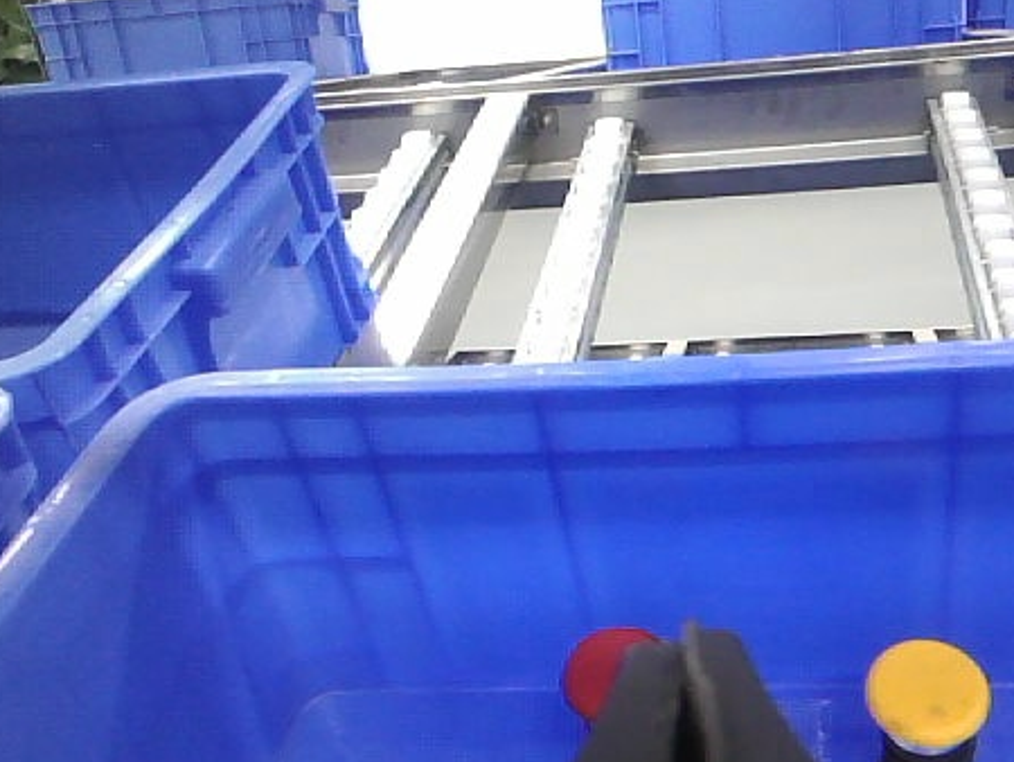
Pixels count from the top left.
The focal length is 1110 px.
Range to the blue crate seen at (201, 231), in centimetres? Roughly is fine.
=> 53
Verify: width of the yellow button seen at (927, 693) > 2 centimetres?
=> yep
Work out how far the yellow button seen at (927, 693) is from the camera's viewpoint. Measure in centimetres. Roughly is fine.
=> 36
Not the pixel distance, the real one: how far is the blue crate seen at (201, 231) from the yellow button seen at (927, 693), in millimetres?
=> 391
